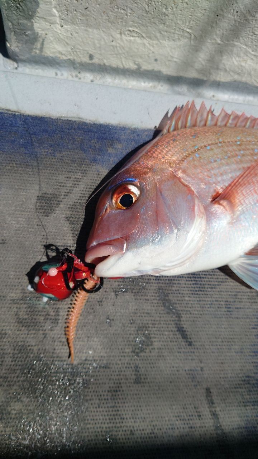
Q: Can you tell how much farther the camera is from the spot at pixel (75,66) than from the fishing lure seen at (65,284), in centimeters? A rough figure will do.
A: 6 cm
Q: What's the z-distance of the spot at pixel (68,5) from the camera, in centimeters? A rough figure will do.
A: 27 cm
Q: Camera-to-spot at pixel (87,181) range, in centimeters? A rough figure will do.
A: 33 cm
